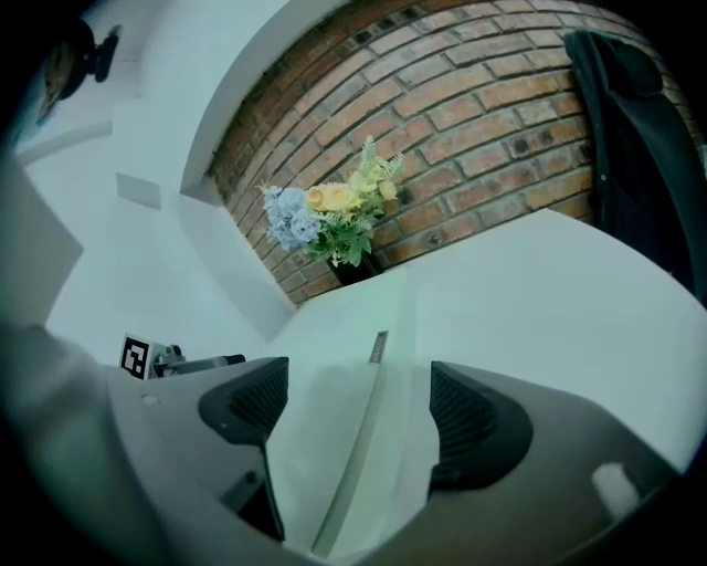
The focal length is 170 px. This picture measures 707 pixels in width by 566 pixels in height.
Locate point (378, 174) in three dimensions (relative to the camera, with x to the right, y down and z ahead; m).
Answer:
(0.034, -0.166, 0.237)

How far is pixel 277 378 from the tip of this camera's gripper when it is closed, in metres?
0.048

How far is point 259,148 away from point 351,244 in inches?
18.17

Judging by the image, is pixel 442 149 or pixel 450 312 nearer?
pixel 450 312

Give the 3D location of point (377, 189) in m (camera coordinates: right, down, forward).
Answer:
(0.035, -0.157, 0.270)

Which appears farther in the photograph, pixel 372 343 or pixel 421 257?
pixel 421 257

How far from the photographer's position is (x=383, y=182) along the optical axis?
0.261 m

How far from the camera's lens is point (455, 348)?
15.9 cm

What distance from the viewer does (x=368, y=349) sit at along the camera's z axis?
0.502 feet

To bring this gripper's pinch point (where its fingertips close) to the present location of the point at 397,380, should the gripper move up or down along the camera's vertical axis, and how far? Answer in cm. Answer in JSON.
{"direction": "down", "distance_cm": 3.7}

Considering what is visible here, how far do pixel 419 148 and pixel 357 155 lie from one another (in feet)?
0.454

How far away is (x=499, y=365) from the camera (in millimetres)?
115

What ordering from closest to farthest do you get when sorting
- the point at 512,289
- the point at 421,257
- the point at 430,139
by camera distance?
the point at 512,289 < the point at 430,139 < the point at 421,257

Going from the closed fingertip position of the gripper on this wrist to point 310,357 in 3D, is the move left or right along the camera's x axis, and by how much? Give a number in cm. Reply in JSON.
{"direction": "left", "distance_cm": 4.0}

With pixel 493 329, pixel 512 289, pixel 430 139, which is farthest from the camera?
pixel 430 139

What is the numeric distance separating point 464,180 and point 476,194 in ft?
0.127

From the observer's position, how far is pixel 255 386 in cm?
5.3

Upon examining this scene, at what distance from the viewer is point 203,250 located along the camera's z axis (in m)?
0.464

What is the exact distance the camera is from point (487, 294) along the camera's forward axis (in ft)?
0.628

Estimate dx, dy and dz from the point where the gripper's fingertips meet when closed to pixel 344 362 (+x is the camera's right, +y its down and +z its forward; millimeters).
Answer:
(-6, 28, 48)

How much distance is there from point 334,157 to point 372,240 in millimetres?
230

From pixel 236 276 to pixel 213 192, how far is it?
37.2 cm

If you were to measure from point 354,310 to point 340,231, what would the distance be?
0.146 metres

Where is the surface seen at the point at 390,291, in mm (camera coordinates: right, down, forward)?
(46, 16, 226)

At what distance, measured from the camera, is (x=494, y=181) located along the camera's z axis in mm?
260

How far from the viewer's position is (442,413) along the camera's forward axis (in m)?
0.062

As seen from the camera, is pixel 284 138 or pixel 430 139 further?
pixel 284 138
